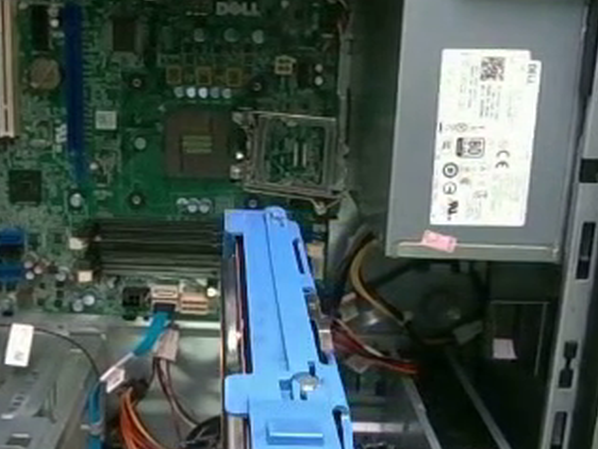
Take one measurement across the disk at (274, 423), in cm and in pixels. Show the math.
Physical span ~ 2.5 cm
Edges: (224, 427), (350, 419)
Apparent span = sqrt((350 - 224)**2 + (427 - 419)**2) = 126 px
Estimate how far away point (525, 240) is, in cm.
33.5
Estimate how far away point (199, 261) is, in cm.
48.8
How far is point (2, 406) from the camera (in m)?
0.417
